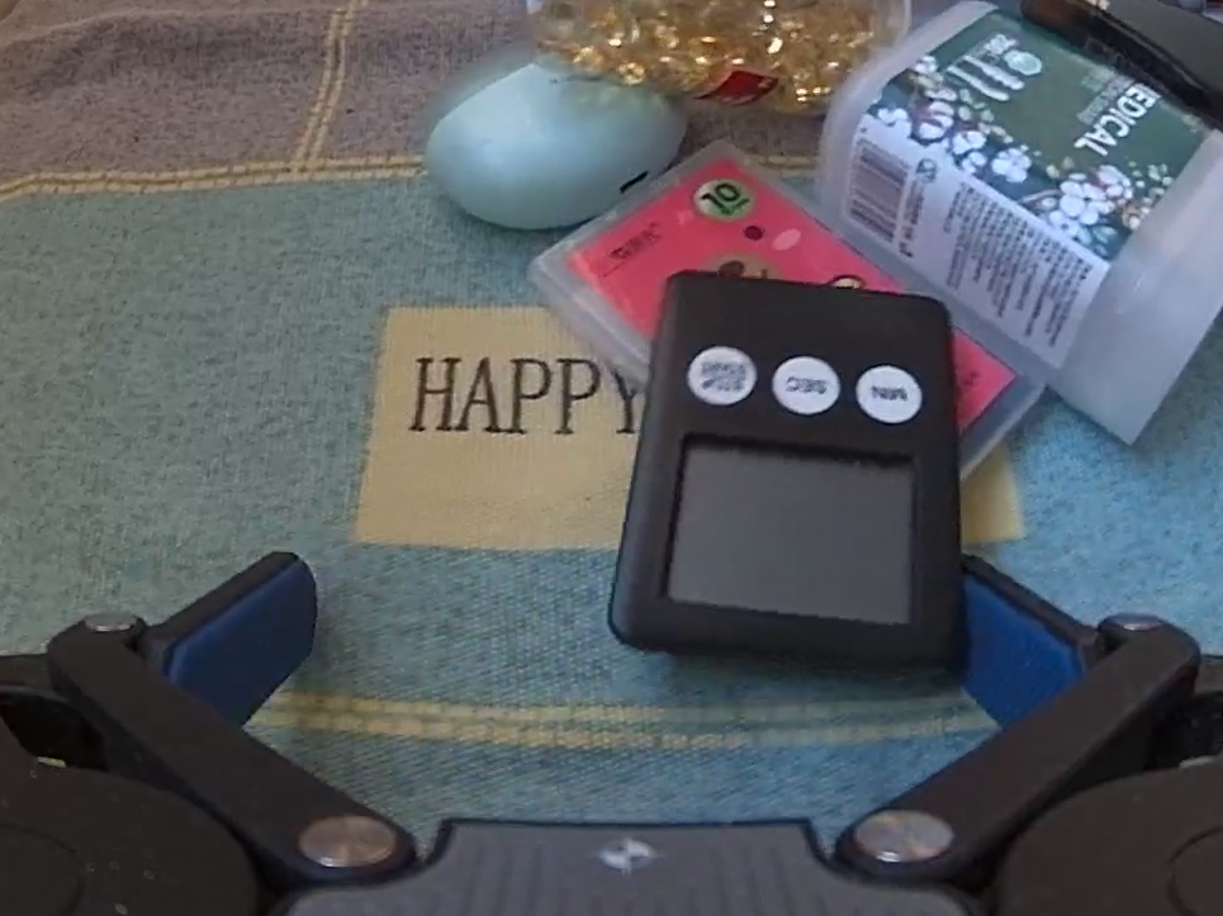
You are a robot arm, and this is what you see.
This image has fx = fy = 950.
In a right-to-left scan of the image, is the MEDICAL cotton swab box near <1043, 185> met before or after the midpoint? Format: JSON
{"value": "before"}

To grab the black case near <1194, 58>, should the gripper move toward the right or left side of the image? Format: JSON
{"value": "right"}

